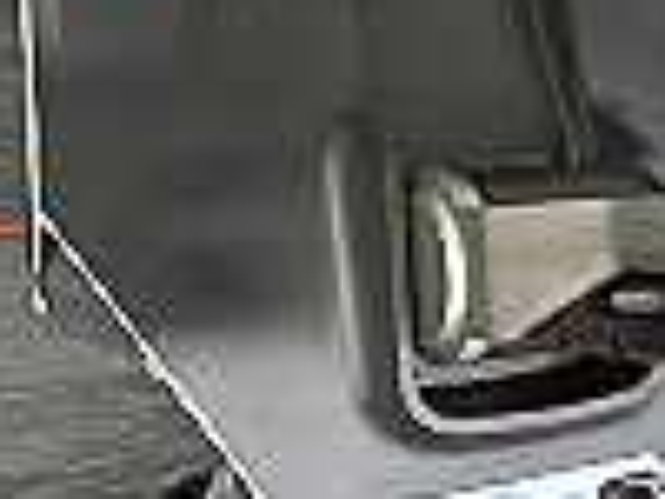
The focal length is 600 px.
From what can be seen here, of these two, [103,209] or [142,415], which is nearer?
[103,209]

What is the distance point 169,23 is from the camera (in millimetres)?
399

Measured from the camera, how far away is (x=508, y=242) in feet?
1.05

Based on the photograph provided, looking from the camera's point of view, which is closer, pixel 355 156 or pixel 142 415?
pixel 355 156

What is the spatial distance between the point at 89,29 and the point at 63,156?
86 millimetres

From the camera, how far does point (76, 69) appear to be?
1.240ft

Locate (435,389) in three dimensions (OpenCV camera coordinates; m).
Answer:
(0.078, 0.106, 0.459)

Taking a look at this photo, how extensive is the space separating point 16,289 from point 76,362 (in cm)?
10.3

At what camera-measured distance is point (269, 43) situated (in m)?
0.42

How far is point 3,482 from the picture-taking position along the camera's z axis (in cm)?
62.4

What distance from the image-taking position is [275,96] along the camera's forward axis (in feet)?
1.36

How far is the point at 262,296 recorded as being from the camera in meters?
0.40

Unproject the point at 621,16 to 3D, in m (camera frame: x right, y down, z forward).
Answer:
(0.242, -0.196, 0.514)

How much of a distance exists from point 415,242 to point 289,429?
148mm

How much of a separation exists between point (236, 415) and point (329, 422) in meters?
0.06

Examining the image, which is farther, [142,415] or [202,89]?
[142,415]

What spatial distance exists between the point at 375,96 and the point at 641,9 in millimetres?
250

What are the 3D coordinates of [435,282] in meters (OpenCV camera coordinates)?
(0.062, 0.020, 0.369)

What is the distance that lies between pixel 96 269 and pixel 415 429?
0.782 ft

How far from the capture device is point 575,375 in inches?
18.79

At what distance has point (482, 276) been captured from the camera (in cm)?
33.8
